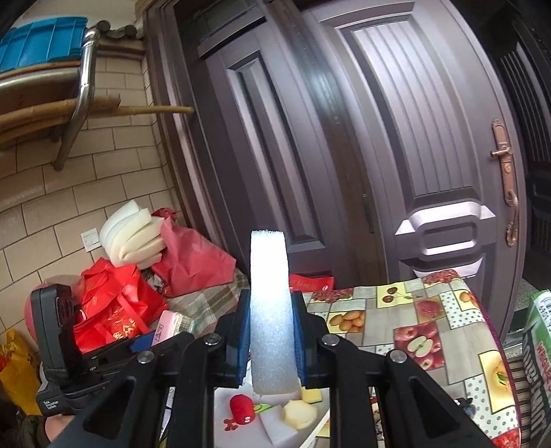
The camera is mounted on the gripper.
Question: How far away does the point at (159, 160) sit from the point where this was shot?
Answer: 112.8 centimetres

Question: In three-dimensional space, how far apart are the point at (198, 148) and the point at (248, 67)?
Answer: 49.4 centimetres

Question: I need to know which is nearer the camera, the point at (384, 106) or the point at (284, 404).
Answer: the point at (284, 404)

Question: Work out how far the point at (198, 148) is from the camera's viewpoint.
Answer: 97.2 centimetres

